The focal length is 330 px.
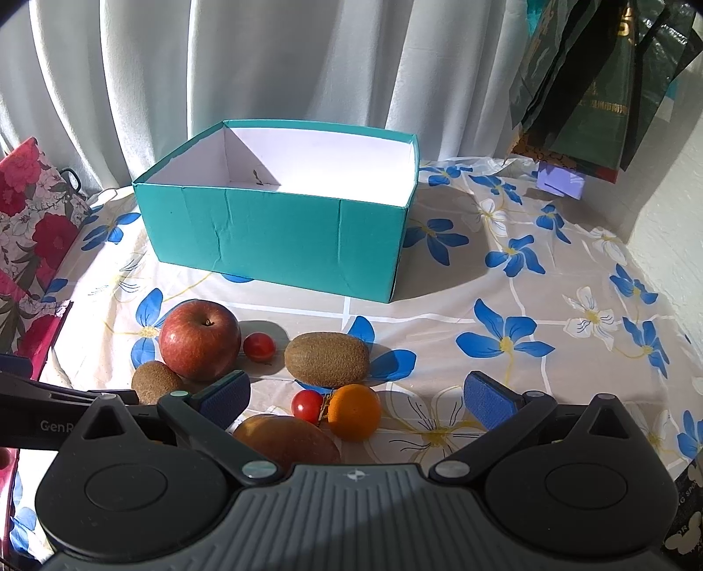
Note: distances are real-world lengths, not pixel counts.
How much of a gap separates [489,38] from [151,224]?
58.7 cm

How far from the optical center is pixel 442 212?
456 mm

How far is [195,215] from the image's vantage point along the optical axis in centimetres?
28.4

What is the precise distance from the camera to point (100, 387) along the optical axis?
22.8 centimetres

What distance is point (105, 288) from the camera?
31.1 cm

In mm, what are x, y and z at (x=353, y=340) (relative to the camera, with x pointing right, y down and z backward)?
(-2, 35, -254)

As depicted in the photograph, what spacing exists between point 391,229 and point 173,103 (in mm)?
428

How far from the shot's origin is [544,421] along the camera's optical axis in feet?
0.233

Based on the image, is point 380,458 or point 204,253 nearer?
point 380,458

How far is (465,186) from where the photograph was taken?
20.74 inches

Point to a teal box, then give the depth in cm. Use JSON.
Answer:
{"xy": [272, 242], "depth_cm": 29.3}

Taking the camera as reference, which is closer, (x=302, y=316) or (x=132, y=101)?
(x=302, y=316)

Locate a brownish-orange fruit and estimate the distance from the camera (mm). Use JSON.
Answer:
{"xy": [286, 439], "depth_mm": 165}

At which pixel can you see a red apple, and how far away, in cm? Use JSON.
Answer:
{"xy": [200, 339], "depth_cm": 22.1}

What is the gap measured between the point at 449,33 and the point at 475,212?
1.015ft

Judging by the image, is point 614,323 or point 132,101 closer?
point 614,323

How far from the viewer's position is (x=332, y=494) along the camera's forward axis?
0.162 feet

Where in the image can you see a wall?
(672, 196)

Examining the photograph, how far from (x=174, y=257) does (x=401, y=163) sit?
0.313m

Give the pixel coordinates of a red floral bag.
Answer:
(30,228)

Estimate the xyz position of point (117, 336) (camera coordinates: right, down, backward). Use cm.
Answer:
(-24.3, 4.2, -26.9)

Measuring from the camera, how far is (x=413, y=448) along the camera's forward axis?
22.8cm
